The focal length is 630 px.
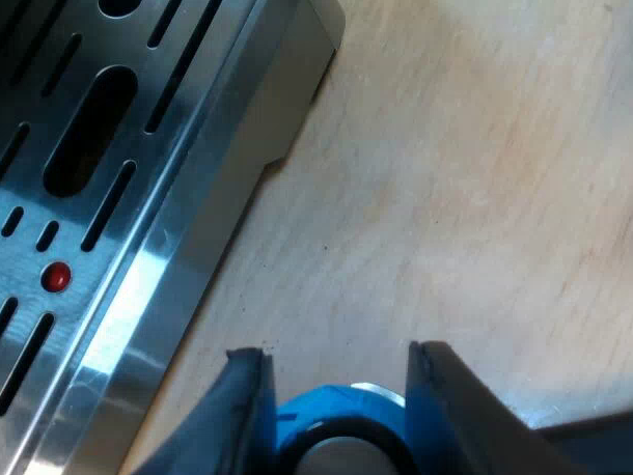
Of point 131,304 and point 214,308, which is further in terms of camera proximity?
point 214,308

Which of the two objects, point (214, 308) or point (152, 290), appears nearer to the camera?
point (152, 290)

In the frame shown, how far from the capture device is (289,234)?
27.6cm

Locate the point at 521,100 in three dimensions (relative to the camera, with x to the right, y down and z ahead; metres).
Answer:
(0.091, -0.061, 0.281)

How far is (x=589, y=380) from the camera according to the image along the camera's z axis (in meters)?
0.239

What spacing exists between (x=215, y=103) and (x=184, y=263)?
0.060 meters

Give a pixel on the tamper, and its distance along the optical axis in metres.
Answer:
(334, 401), 0.149 metres

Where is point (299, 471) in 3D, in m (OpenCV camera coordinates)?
(-0.003, 0.036, 0.097)

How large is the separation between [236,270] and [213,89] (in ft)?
0.258

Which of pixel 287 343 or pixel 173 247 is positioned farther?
pixel 287 343

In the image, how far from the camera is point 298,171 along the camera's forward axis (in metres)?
0.285

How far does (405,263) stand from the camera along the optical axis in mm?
264

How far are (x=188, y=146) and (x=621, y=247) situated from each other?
174 millimetres

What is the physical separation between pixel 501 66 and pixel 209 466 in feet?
0.834

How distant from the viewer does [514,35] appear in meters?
0.292

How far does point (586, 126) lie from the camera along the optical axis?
27.3cm

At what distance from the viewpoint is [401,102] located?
289 mm

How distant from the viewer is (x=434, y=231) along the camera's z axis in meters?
0.267
